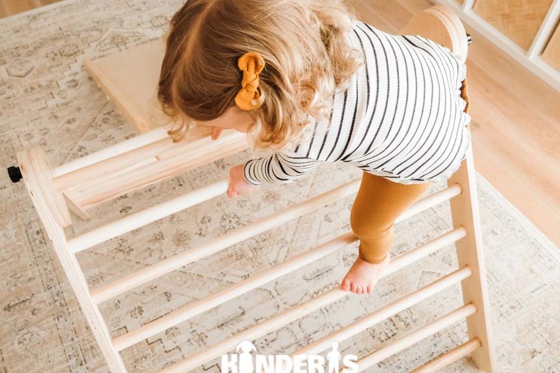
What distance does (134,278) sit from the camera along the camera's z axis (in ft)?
2.94

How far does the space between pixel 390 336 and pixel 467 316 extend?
22 cm

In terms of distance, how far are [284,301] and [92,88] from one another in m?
1.06

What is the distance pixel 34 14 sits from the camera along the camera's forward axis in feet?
7.18

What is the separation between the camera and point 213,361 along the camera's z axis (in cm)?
138

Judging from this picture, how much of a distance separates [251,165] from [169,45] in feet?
1.03

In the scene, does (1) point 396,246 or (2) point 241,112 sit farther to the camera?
(1) point 396,246

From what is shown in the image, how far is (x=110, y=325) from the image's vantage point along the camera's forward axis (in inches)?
56.4

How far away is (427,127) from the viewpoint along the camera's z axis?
88cm

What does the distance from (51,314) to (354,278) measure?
0.83 meters

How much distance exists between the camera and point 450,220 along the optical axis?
1634 mm

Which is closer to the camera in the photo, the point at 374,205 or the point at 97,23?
the point at 374,205

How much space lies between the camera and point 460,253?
125cm

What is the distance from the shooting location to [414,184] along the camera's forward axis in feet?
3.28

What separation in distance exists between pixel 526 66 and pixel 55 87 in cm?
175

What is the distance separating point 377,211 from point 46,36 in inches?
65.8

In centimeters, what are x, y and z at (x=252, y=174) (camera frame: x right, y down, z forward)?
(-5, -2, 103)

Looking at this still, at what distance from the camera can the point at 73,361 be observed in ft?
4.52

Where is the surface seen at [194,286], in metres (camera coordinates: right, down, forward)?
(-0.24, 0.27, 1.50)

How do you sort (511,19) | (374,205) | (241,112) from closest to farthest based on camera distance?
(241,112), (374,205), (511,19)

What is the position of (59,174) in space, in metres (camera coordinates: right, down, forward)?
(-0.30, -0.02, 0.73)

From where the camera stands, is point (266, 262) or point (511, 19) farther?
point (511, 19)

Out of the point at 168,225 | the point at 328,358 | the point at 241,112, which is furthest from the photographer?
the point at 168,225
